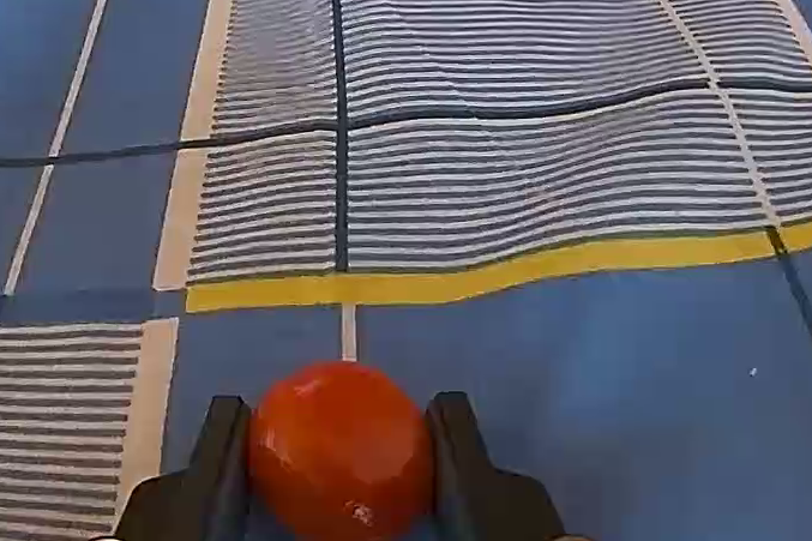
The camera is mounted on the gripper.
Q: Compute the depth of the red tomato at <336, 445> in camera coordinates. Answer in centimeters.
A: ~10.4 centimeters
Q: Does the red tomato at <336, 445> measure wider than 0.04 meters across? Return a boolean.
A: False
